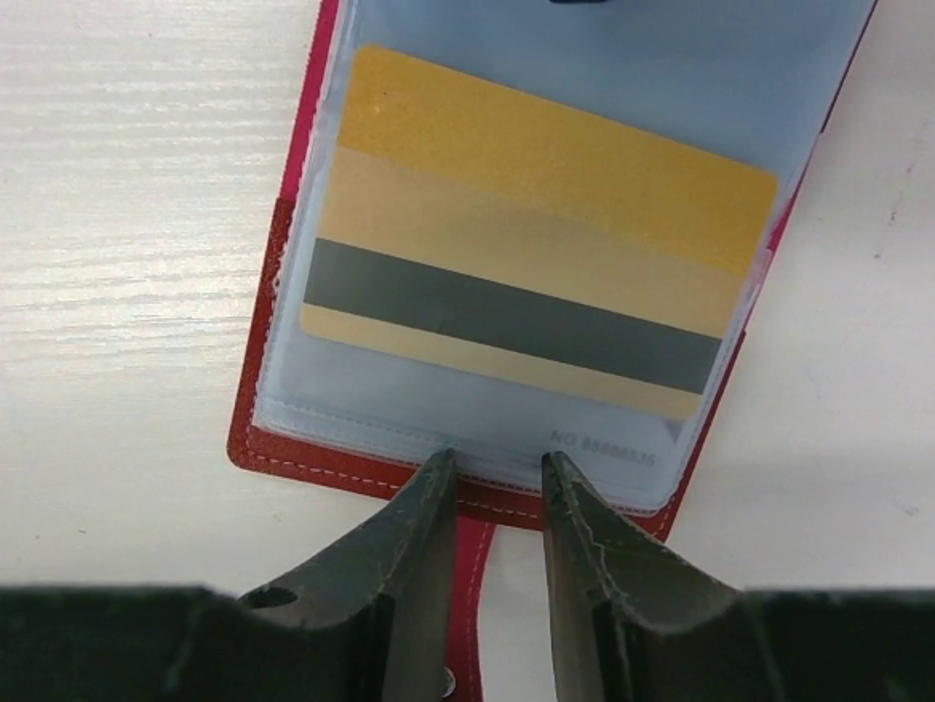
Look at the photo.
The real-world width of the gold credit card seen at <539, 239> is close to 5.3cm.
